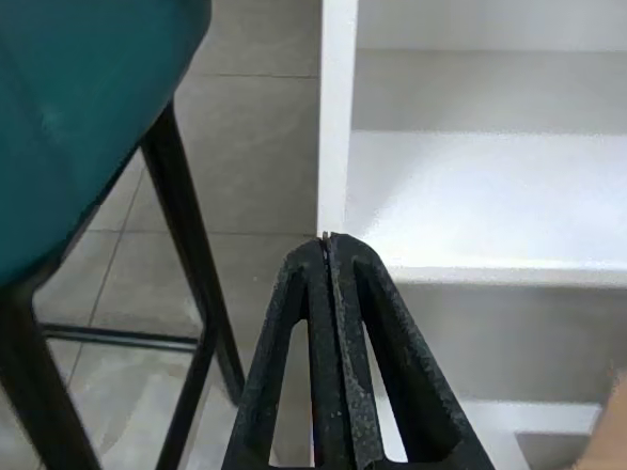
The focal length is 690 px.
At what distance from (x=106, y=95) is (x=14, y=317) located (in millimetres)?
140

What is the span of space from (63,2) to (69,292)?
73.5 centimetres

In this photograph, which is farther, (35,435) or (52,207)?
(35,435)

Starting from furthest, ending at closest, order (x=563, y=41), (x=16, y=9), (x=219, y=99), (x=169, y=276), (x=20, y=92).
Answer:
(x=219, y=99)
(x=169, y=276)
(x=563, y=41)
(x=16, y=9)
(x=20, y=92)

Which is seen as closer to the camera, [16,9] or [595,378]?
[16,9]

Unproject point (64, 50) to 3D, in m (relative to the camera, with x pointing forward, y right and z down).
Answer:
(0.382, -0.138, -0.101)

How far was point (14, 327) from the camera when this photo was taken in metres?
0.398

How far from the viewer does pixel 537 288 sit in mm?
920

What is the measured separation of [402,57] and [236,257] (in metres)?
0.541

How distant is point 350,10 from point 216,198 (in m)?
0.948

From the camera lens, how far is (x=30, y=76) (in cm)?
35.2

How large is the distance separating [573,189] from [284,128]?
3.247ft

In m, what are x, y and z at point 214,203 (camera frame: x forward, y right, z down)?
(1.273, -0.185, -0.056)

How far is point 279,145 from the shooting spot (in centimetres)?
141.9

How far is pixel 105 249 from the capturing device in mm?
1168

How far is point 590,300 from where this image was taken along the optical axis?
2.959ft

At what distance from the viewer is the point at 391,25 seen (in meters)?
0.710

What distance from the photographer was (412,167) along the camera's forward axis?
55.4cm

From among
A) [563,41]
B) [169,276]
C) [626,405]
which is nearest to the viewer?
[626,405]

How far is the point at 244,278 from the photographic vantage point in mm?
1119

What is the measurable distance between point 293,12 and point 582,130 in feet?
4.699

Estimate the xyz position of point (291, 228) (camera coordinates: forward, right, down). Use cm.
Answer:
(121.8, -4.2, -1.0)

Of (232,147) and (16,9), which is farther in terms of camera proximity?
(232,147)
